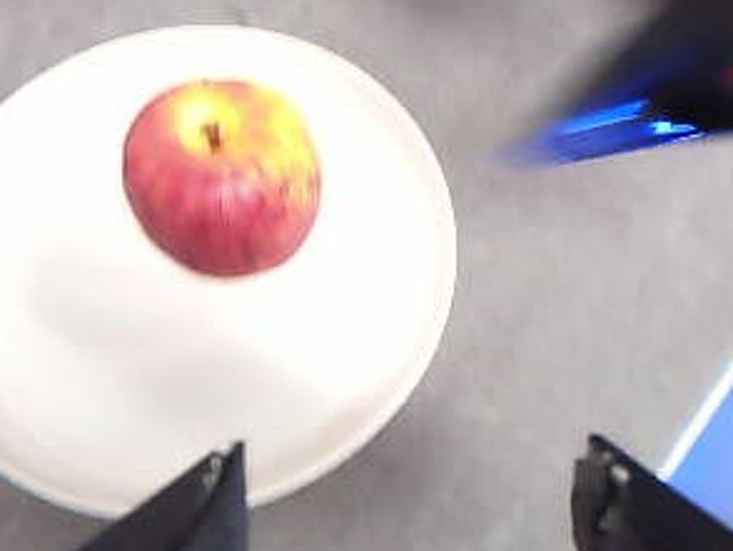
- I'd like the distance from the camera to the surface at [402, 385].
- 16.1 inches from the camera.
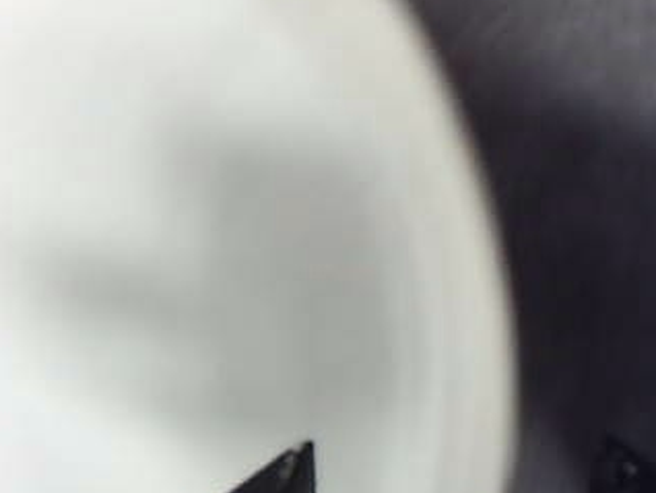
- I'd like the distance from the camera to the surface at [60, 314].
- 7.0 inches from the camera.
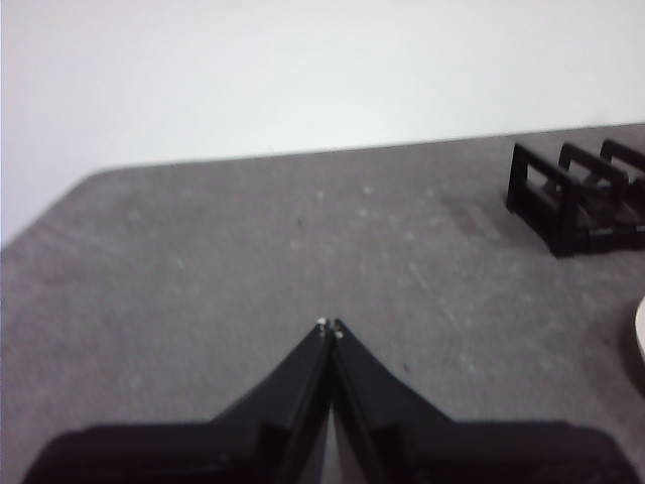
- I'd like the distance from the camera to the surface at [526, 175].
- 20.0 inches from the camera.
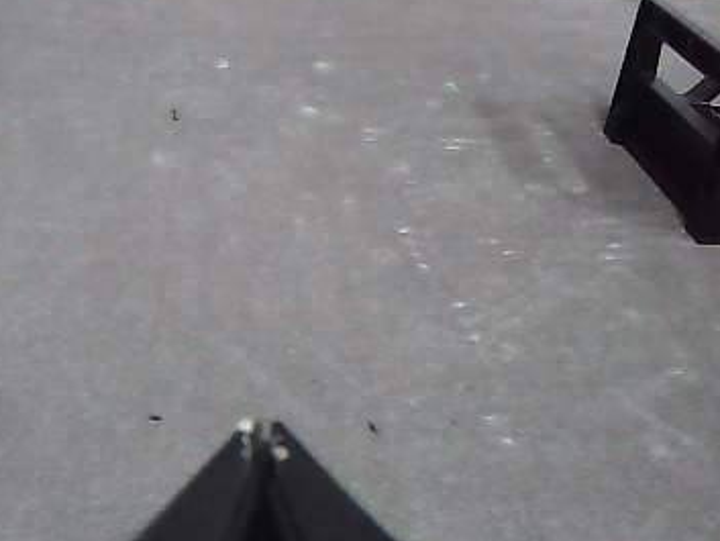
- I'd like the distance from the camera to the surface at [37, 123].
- 18.4 inches from the camera.
